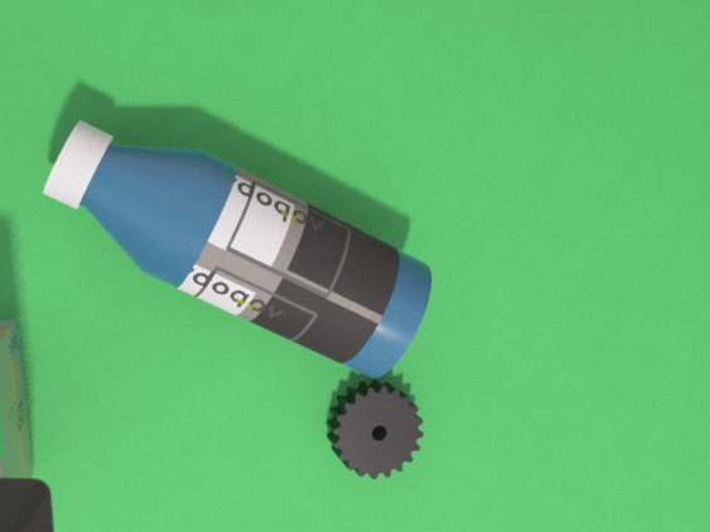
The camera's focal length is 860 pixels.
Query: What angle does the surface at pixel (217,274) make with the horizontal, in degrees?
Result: 32
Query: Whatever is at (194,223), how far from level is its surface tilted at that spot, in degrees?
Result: 2
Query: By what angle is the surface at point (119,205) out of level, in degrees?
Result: 33
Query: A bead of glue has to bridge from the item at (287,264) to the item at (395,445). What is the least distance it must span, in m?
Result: 0.010
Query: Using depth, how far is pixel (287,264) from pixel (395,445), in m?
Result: 0.105
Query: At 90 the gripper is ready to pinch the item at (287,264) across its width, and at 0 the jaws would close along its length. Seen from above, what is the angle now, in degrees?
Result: 26
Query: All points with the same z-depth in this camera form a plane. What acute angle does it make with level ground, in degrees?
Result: 16
